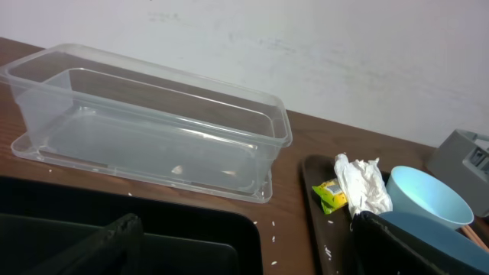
Q1. In gripper-forward terms, how far away is the white tissue paper at (x=359, y=175) from the tips?
a: 155 cm b: 44 cm c: 24 cm d: 83 cm
A1. c

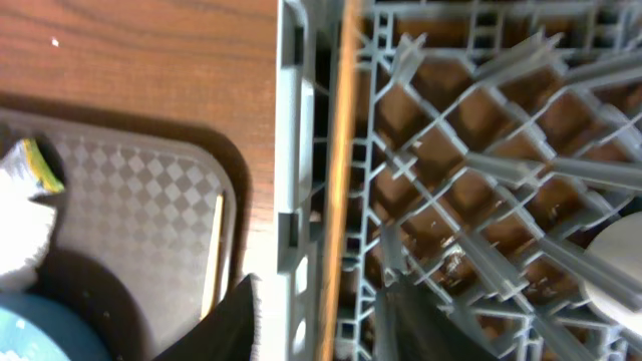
Q2. In gripper-forward terms, how far away is the light-blue bowl at (x=45, y=334) from the tips?
a: 10 cm b: 29 cm c: 17 cm
A2. a

